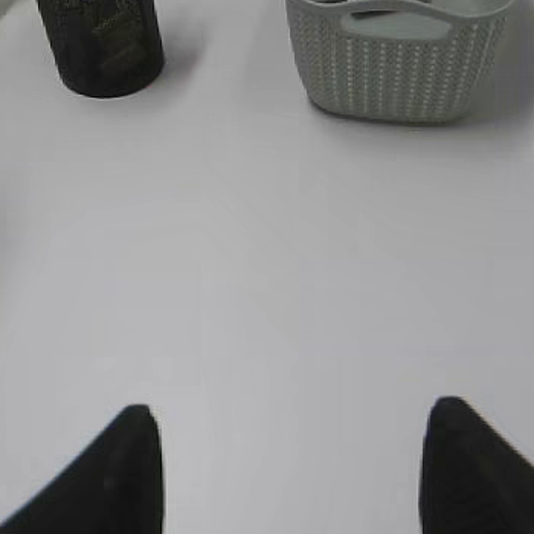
Q: Is the closest approach of the TCP's axis to the basket at pixel (412,64) within 50 millimetres?
A: Nope.
Q: What depth does the camera see the basket at pixel (412,64) at? Roughly is fine.
A: 467 millimetres.
